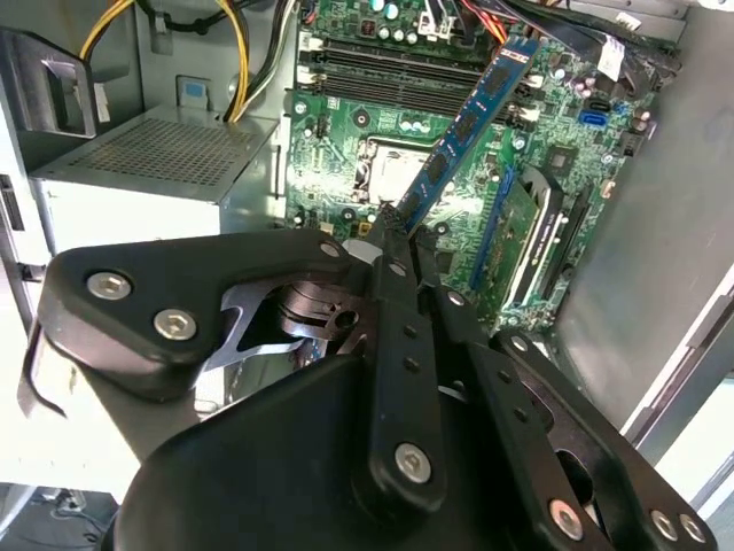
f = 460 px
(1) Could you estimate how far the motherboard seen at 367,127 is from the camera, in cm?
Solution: Approximately 32.2 centimeters.
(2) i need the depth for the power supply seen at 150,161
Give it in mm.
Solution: It's roughly 233 millimeters from the lens.
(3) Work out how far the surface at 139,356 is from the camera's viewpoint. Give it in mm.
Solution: Depth: 68 millimeters.
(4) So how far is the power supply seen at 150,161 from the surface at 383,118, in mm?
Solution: That's roughly 158 millimeters.
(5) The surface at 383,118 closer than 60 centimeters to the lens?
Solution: Yes
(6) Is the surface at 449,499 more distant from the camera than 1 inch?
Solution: Yes
